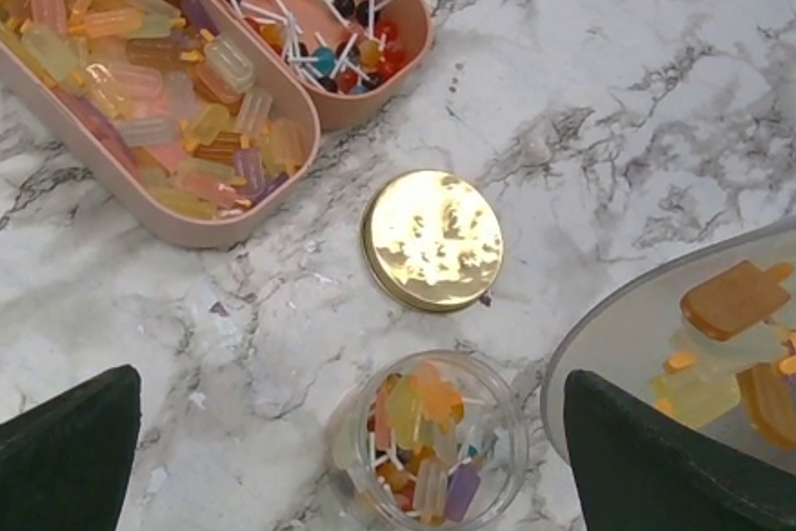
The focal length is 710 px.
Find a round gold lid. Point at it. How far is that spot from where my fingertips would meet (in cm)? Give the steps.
Where the fingertips would meet: pixel (349, 386), depth ~ 14.9 cm
Round gold lid: pixel (433, 239), depth ~ 40.3 cm
Ahead = object depth - fingertip depth = 40.3 - 14.9 = 25.4 cm
Right of the fingertips ~ 3.6 cm
Down from the fingertips ~ -5.1 cm
Total distance = sqrt(ahead**2 + right**2 + down**2) = sqrt(25.4**2 + 3.6**2 + (-5.1)**2) = 26.2 cm
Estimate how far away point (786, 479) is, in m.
0.090
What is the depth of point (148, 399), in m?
0.338
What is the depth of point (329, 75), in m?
0.405
